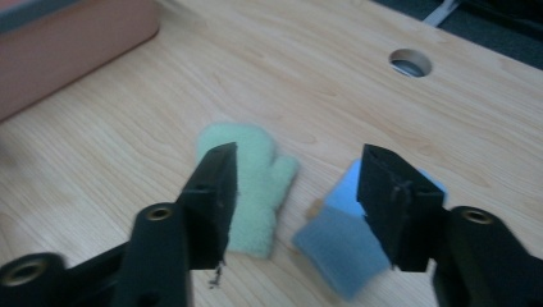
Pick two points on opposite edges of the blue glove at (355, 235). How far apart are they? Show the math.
Physical span ≈ 6.6 cm
Edge pixels: (324, 199), (385, 269)
Span in the image = √((385 − 324)² + (269 − 199)²) = 93 px
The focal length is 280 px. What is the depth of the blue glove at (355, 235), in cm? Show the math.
Distance = focal length × physical span ÷ span in the image = 280 × 6.6 ÷ 93 = 19.9 cm
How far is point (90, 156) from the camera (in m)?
0.254
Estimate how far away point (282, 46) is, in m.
0.338
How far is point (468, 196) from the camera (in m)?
0.238
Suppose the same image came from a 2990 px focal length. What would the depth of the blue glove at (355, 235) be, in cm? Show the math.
Distance = focal length × physical span ÷ span in the image = 2990 × 6.6 ÷ 93 = 212.2 cm
